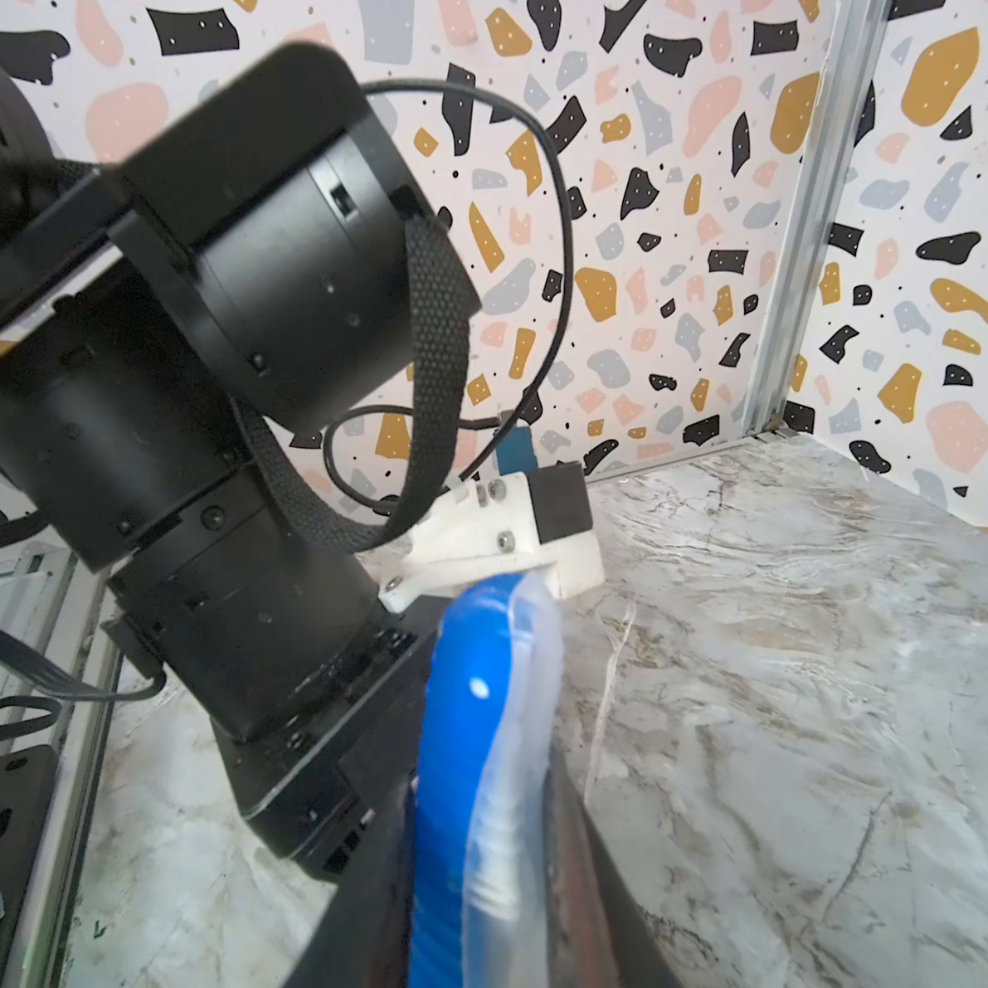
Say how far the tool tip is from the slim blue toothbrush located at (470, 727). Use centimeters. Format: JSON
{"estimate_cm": 2.6}
